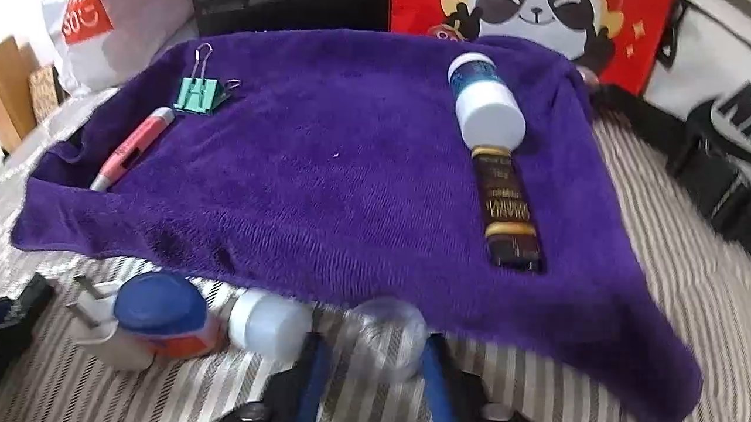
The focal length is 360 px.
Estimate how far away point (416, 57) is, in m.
0.236
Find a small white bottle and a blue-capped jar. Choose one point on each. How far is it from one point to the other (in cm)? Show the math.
Small white bottle: at (268, 320), depth ≈ 11.3 cm
Blue-capped jar: at (163, 317), depth ≈ 10.3 cm
Gap across the image ≈ 3.5 cm
Depth gap = 11.3 - 10.3 = 1.0 cm
Distance = √(gap across the image² + depth gap²) = √(3.5² + 1.0²) = 3.6 cm
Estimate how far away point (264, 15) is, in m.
0.281
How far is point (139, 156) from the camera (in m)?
0.203
